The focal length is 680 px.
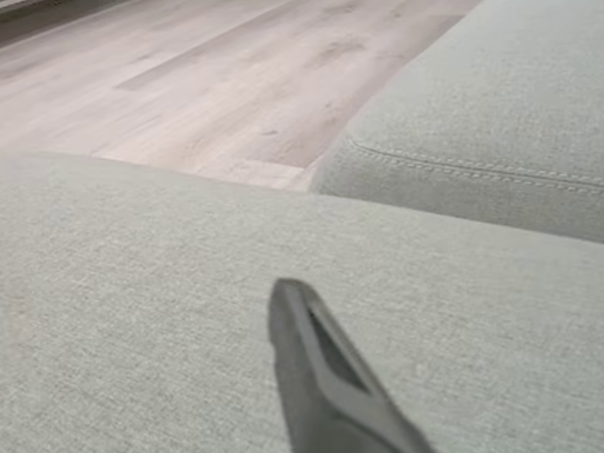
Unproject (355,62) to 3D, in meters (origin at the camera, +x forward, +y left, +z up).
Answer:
(1.924, -0.133, 0.435)

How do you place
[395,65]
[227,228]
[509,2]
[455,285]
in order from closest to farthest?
[455,285] → [227,228] → [509,2] → [395,65]

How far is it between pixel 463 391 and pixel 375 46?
6.200 ft

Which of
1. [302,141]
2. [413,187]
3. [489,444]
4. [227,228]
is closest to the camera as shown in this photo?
[489,444]

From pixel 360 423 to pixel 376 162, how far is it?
0.478 m

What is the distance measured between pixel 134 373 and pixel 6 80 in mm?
1975

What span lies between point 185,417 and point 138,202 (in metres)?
0.195

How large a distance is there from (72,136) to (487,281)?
1.367 m

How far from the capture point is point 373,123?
0.588 m

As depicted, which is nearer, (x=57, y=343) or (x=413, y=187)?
(x=57, y=343)

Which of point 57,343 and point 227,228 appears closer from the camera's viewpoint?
point 57,343

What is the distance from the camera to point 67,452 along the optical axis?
210 millimetres

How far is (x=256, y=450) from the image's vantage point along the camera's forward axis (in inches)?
8.37

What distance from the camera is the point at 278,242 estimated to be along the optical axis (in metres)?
0.340

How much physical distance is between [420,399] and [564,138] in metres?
0.338

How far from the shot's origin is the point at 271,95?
171.1 centimetres

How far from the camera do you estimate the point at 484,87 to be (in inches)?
23.20

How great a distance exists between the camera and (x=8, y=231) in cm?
35.5

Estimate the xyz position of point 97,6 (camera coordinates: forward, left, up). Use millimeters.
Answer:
(2903, 881, 974)

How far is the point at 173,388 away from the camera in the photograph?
23.8 cm

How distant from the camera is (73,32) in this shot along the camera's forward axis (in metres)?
2.489

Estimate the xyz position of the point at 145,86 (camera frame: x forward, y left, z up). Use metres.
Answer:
(1.828, 0.418, 0.384)

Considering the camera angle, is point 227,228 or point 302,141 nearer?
point 227,228
